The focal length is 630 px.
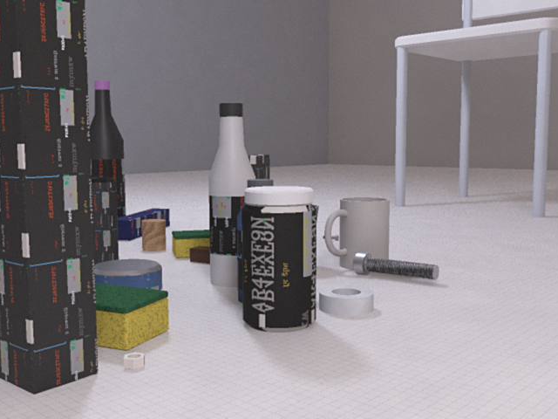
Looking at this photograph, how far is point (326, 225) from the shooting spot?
891 mm

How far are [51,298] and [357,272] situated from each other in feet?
1.595

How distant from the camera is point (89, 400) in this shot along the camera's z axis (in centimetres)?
45.3

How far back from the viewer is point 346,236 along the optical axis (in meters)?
0.911

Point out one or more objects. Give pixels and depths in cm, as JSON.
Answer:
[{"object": "can", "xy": [130, 273], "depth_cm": 73.0}, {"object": "jar", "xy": [279, 258], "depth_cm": 59.8}, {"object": "box", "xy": [133, 223], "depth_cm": 119.0}, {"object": "cylinder", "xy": [153, 235], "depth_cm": 106.2}]

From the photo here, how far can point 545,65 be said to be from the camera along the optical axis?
1.467 metres

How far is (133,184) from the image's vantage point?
271.1 centimetres

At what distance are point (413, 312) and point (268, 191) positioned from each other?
8.52 inches

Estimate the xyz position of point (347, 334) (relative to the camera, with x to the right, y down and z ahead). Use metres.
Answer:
(0.065, 0.119, 0.605)

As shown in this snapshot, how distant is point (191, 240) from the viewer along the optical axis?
1.002 m

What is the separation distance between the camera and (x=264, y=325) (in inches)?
23.93

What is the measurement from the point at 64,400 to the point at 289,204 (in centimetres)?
26.0

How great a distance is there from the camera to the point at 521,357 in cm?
54.1

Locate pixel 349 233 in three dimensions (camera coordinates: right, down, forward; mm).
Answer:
(100, 34, 906)
